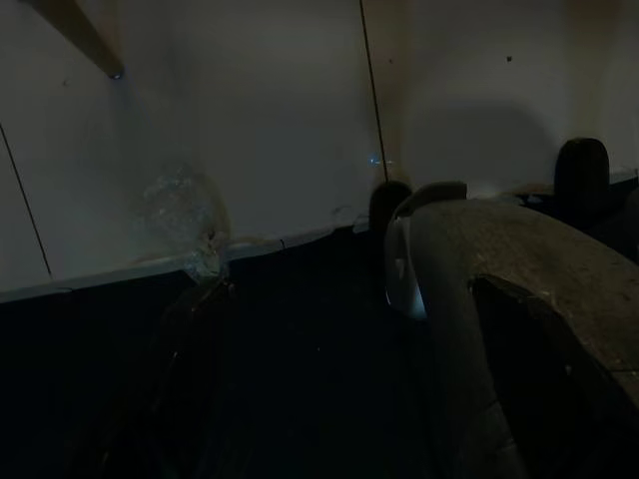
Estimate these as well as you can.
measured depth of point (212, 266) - 62.2 cm.
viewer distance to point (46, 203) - 61.6 cm.
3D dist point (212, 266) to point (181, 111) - 23.3 cm.
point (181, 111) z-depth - 58.6 cm.
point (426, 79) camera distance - 58.0 cm.
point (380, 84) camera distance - 58.1 cm.
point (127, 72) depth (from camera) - 57.7 cm.
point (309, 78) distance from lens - 58.1 cm.
